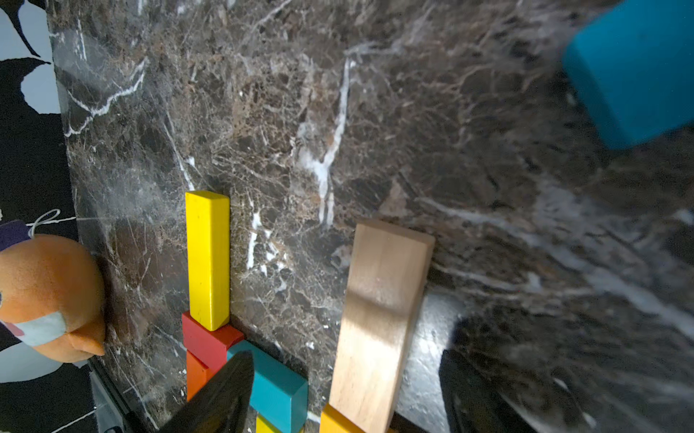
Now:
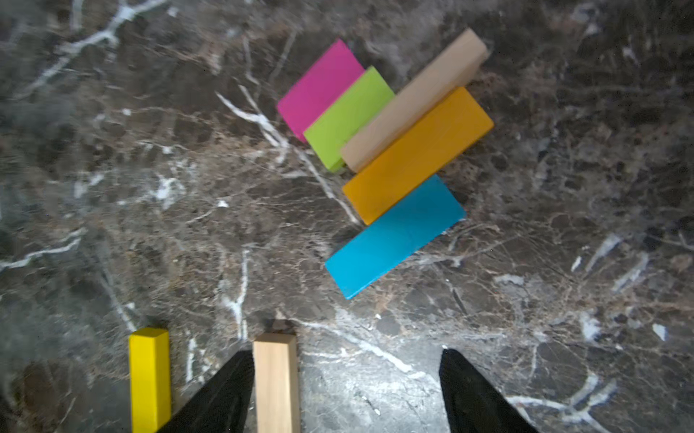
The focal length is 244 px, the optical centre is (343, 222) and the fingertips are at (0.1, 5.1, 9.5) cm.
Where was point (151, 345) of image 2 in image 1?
[207, 210]
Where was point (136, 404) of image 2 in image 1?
[192, 279]
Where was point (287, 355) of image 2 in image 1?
[421, 259]
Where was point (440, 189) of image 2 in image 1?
out of view
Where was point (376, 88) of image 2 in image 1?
out of view
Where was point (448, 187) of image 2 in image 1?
out of view
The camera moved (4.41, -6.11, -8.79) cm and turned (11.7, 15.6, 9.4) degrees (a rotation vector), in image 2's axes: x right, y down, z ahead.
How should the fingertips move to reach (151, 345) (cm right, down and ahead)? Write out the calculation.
Match in image 1: (207, 210)
Lens distortion: small
Without the rotation = (207, 210) rotated by (-11.7, -15.6, -9.4) degrees = (101, 298)
Disparity in x = 101 - 151 = -50 px
Pixels from centre = 101 - 343 = -242 px
Depth = (focal length * move right - pixels from centre * move ahead) / disparity = (244 * 4.41 - (-242) * (-8.79)) / (-50) = (1076.04 - 2127.18) / (-50) = -1051.14 / (-50) = 21.0 cm
Right of the camera ≈ -16.5 cm
Down from the camera ≈ 9.9 cm
From the fingertips = (right, down, depth) - fingertips = (-16.5, 9.9, 21.0) - (0.1, 5.1, 9.5) = (-16.6, 4.8, 11.5) cm
Between the fingers? no
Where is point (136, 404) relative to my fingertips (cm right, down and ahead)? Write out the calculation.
Match in image 1: (192, 279)
Lens distortion: small
Without the rotation = (192, 279) rotated by (-11.7, -15.6, -9.4) degrees = (77, 400)
Disparity in x = 77 - 136 = -59 px
Pixels from centre = 77 - 343 = -266 px
Depth = (focal length * move right - pixels from centre * move ahead) / disparity = (244 * 4.41 - (-266) * (-8.79)) / (-59) = (1076.04 - 2338.14) / (-59) = -1262.1 / (-59) = 21.4 cm
Right of the camera ≈ -18.3 cm
Down from the camera ≈ 15.0 cm
From the fingertips = (right, down, depth) - fingertips = (-18.3, 15.0, 21.4) - (0.1, 5.1, 9.5) = (-18.4, 9.9, 11.9) cm
Between the fingers? no
